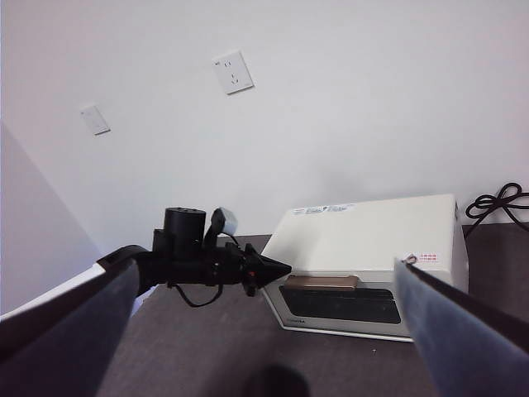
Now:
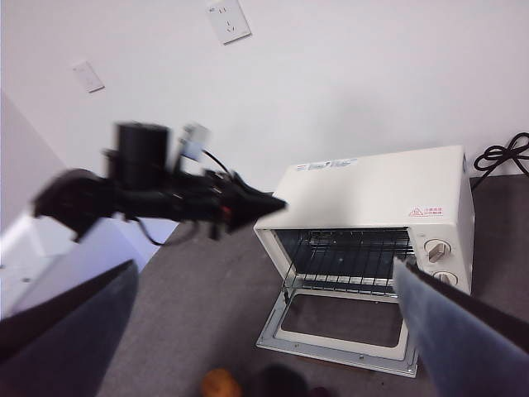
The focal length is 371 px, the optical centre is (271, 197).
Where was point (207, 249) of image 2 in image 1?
[204, 291]
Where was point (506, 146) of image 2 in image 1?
[496, 195]
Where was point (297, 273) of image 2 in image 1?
[294, 318]
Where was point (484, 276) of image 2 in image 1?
hidden
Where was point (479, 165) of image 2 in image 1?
[471, 212]
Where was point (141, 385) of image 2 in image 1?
out of view
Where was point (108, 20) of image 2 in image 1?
[119, 70]
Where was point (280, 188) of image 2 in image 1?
[279, 233]
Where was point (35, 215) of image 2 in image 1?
moved
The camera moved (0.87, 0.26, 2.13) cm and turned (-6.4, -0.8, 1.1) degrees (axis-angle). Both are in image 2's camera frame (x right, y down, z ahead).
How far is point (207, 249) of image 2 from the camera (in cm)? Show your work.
Same point in image 1: (204, 291)
Lens distortion: small
Without the rotation = (204, 291) rotated by (6.4, 0.8, -1.1) degrees = (212, 249)
Parallax in x = 212 - 207 = 5 px, too small to triangulate
Depth by eye: about 106.1 cm
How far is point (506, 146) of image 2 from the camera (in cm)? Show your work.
Same point in image 1: (496, 195)
Lens distortion: small
Without the rotation = (496, 195) rotated by (6.4, 0.8, -1.1) degrees = (504, 149)
Parallax in y = 149 - 146 = 3 px, too small to triangulate
Depth by eye: about 80.4 cm
